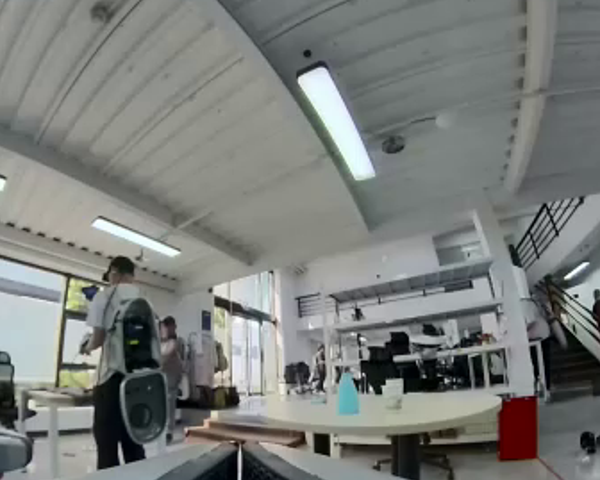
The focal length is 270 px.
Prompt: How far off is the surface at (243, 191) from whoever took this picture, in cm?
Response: About 312.9 centimeters.

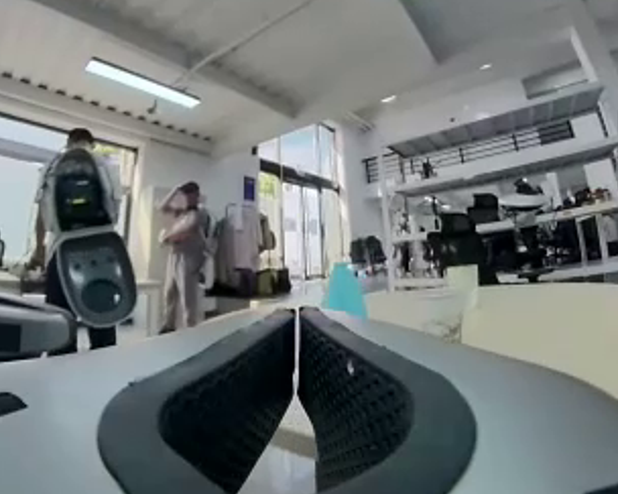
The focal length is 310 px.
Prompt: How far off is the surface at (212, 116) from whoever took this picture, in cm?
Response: About 415.4 centimeters.

